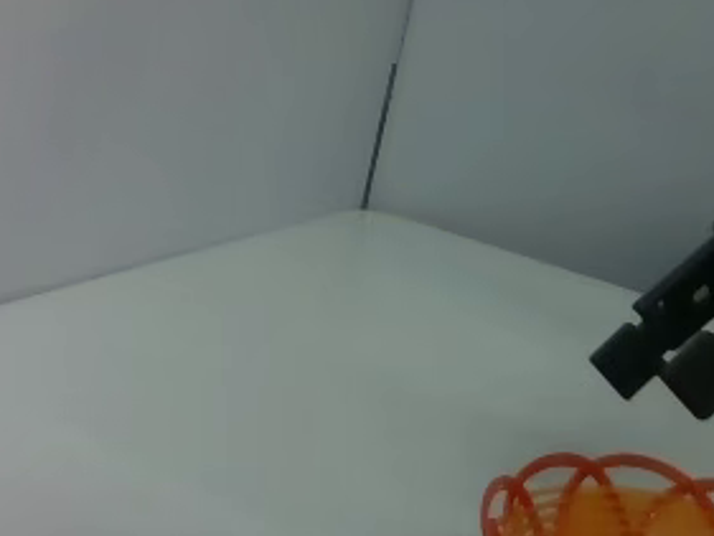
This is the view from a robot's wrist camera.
What's the as-the-crow-flies distance from pixel <245, 92> to pixel <382, 219> (cm)? Roughly is fine. Answer in a sentence.
The 3D distance between pixel <245, 92> and pixel <382, 219> comes to 17 cm.

From where this photo was taken, how far away is pixel <435, 227> (cm)? Roughly is fine. Answer in a sentence.
Along the camera's viewing axis, pixel <435, 227> is 88 cm out.

Depth to pixel <600, 382>, please. (Unit: cm) Roughly is fine. Answer in a sentence.
Measured from the camera, pixel <600, 382> is 67 cm away.

Which one's nearer, pixel <448, 468> or pixel <245, 92>? Answer in a sentence.
Comparing how far pixel <448, 468> and pixel <245, 92> are from the camera, the nearer is pixel <448, 468>.

How far off is pixel <80, 283> from whoever took this picture (cm)? Roughly is fine. Answer in a sentence.
Pixel <80, 283> is at a depth of 66 cm.

Estimate how far from the lens pixel <628, 316> is. (Unit: cm) Roughly is fine. Answer in a sentence.
The camera's distance to pixel <628, 316> comes out to 78 cm.

